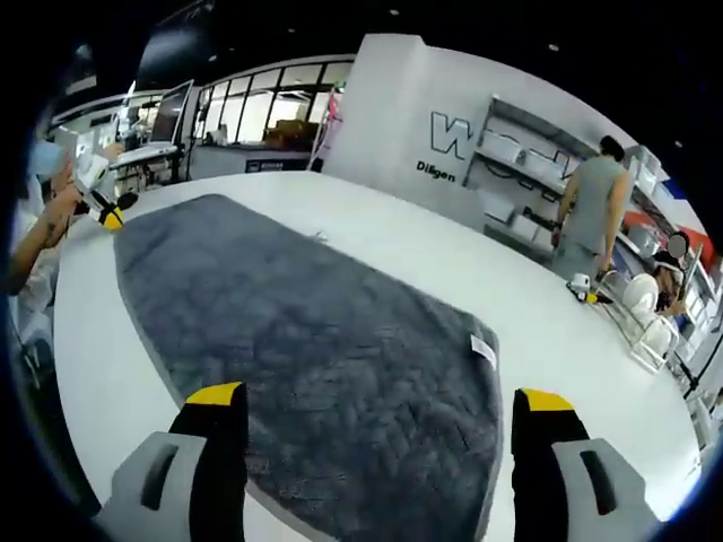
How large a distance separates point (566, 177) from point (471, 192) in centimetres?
159.2

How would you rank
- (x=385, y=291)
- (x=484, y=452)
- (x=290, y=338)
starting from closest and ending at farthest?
(x=484, y=452)
(x=290, y=338)
(x=385, y=291)

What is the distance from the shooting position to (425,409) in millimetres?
186

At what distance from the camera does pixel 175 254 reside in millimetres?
261

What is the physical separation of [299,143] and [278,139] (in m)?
0.293

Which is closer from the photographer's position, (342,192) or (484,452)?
(484,452)

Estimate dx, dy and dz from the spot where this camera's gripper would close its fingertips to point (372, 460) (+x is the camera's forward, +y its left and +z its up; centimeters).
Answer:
(1.0, 1.3, -7.2)

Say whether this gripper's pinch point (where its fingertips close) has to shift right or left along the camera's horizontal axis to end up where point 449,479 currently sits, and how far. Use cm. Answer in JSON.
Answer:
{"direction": "right", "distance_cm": 4.5}

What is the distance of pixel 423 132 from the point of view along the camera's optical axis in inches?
89.76

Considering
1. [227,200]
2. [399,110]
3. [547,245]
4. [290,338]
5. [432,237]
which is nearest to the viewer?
[290,338]

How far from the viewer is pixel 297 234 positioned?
41.9 centimetres

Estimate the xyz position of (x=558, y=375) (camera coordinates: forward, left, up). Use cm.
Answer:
(27.5, -29.1, -14.7)

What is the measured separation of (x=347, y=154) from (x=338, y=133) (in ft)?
0.967

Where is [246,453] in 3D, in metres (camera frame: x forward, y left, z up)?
(0.114, 0.087, -0.116)

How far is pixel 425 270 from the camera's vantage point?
0.451m

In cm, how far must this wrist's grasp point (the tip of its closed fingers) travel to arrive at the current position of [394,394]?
7.9

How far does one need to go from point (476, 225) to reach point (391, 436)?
1574 millimetres

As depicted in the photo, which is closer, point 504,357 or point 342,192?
point 504,357

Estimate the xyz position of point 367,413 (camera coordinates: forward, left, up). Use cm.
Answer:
(17.1, 0.5, -10.5)

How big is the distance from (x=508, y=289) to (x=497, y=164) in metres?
2.265

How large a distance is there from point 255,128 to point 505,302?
516.1cm

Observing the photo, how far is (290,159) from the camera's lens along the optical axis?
7.835ft

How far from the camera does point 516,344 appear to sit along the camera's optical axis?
0.318 m

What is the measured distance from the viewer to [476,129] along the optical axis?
204.0 centimetres

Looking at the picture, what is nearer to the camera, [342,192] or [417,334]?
[417,334]

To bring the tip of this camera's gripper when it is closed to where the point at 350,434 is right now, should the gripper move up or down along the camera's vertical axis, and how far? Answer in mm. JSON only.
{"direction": "down", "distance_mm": 58}

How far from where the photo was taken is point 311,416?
0.156 metres
